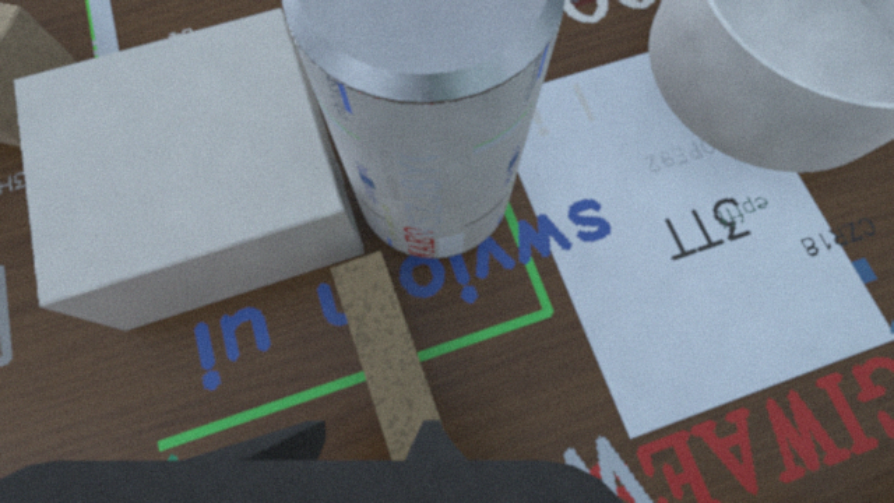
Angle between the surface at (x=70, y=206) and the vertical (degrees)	90°
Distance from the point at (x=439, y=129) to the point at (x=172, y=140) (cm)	11.5 cm
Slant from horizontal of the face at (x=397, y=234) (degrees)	90°
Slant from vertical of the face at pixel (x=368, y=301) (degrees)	90°
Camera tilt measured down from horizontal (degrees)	72°
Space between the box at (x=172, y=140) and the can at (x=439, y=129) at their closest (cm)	0.4 cm
